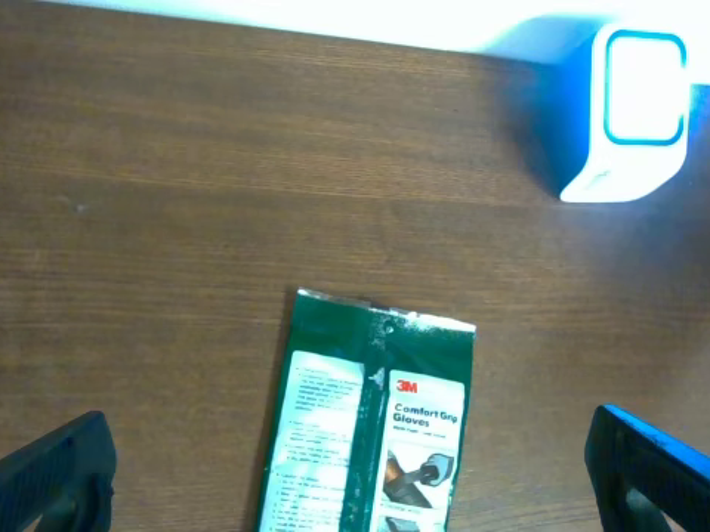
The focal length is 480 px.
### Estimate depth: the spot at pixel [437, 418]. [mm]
Approximately 346mm.

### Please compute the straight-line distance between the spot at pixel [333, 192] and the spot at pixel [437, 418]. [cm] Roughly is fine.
Approximately 19cm.

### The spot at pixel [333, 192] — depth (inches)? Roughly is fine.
Approximately 15in.

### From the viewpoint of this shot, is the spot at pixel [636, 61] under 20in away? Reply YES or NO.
YES.

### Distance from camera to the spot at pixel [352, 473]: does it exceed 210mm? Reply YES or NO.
YES.

